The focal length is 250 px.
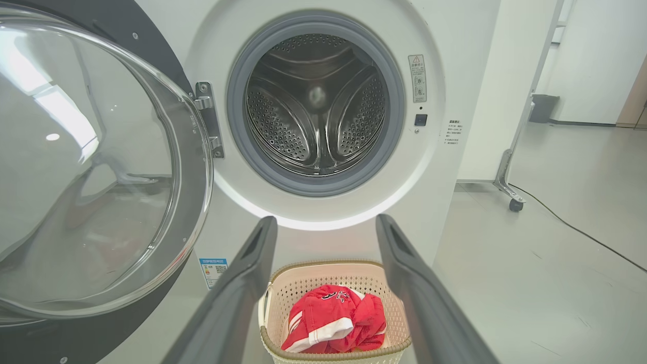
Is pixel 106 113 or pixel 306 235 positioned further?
pixel 306 235

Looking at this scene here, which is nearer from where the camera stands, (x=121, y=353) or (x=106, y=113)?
(x=106, y=113)

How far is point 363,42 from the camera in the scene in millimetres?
419

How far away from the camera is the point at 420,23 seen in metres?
0.410

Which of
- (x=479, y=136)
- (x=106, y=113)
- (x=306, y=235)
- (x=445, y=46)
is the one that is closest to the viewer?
(x=106, y=113)

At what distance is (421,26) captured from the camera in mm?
413

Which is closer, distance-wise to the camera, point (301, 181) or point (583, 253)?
point (301, 181)

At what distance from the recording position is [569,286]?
729mm

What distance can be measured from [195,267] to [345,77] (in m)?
0.557

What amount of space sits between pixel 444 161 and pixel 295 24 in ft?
1.214

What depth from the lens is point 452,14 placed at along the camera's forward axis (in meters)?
0.402

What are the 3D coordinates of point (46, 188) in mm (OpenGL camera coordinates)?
(-258, -6, -220)

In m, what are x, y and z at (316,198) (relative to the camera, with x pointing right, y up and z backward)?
(-0.016, -0.037, -0.552)

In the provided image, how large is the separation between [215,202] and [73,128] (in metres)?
0.293

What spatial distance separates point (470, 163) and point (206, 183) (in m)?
1.223

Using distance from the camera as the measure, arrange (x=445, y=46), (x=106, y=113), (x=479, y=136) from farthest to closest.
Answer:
(x=479, y=136) > (x=445, y=46) > (x=106, y=113)

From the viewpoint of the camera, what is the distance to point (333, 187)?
540 millimetres

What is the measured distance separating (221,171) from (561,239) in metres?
1.193

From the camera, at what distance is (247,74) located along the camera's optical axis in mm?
448

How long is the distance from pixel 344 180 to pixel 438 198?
8.13 inches

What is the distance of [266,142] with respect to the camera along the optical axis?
0.534 metres

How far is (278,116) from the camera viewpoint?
53.5cm

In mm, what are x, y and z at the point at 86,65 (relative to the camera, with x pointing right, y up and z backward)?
(-234, 115, -240)
